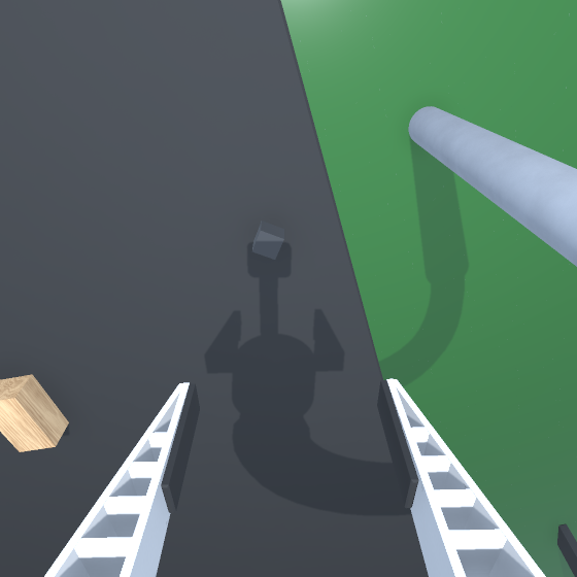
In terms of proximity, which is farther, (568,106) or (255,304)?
(568,106)

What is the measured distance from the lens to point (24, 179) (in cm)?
31.5

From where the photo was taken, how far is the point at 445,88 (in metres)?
0.942

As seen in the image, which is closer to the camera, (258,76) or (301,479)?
(258,76)

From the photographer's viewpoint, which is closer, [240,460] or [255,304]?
[255,304]

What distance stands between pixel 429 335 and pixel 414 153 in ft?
2.056

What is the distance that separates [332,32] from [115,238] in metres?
0.793

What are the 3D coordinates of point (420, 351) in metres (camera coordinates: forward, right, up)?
(1.387, 0.467, -0.224)

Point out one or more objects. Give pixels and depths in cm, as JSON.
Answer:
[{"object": "cube", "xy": [268, 240], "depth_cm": 32.3}, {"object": "block", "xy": [29, 414], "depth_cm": 41.5}]

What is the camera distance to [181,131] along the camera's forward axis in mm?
297

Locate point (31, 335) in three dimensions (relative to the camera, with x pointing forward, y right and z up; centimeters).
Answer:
(40.0, -26.1, -4.8)

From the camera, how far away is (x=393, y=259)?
1188 millimetres

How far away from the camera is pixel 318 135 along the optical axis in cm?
99.6

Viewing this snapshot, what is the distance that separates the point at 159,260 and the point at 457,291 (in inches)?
43.78

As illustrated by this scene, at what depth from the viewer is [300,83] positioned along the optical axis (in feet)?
0.922

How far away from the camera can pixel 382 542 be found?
2.079ft

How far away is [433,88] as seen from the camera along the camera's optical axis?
941mm

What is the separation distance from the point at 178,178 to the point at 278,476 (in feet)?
1.358
